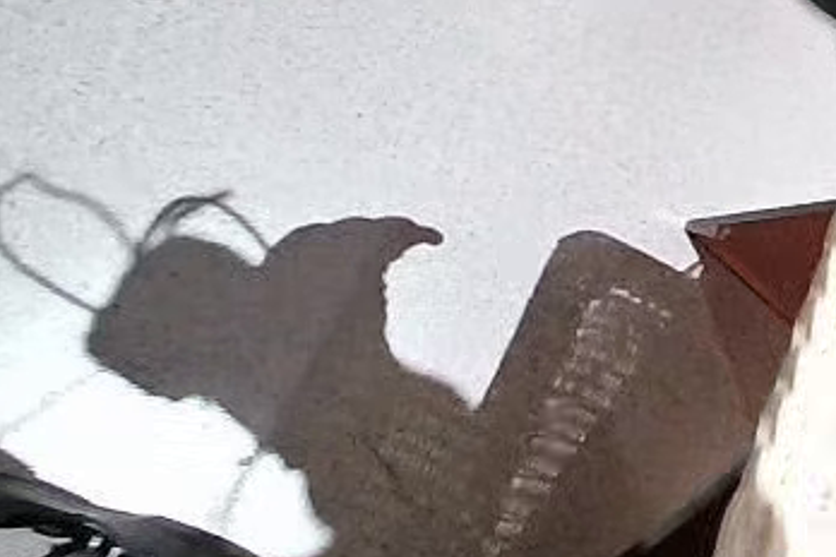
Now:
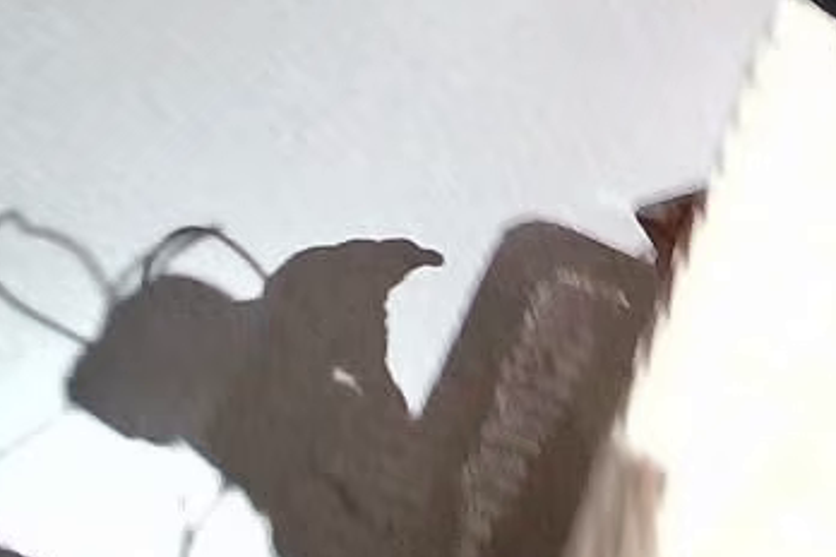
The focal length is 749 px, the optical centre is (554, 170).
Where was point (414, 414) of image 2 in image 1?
[465, 409]
